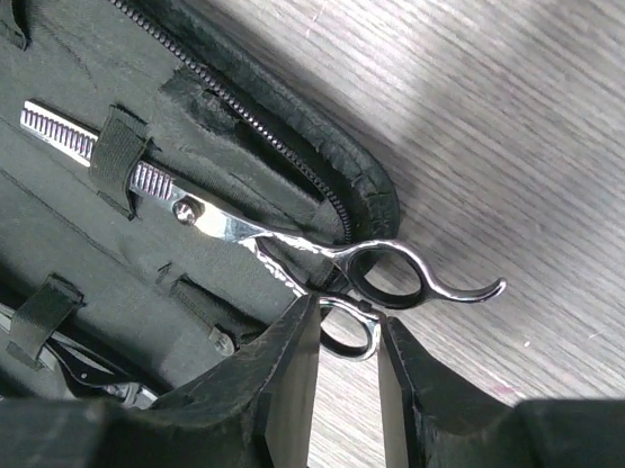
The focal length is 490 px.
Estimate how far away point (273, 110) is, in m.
0.136
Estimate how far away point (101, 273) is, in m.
0.202
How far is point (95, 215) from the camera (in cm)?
19.2
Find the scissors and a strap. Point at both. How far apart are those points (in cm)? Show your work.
Scissors: pixel (199, 210), depth ≈ 15.9 cm
Strap: pixel (54, 300), depth ≈ 20.2 cm
Gap across the image ≈ 8.1 cm
Depth gap = 20.2 − 15.9 = 4.3 cm
Total distance = √(gap across the image² + depth gap²) = √(8.1² + 4.3²) = 9.2 cm
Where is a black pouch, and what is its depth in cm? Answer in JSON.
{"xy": [100, 57], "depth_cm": 15.1}
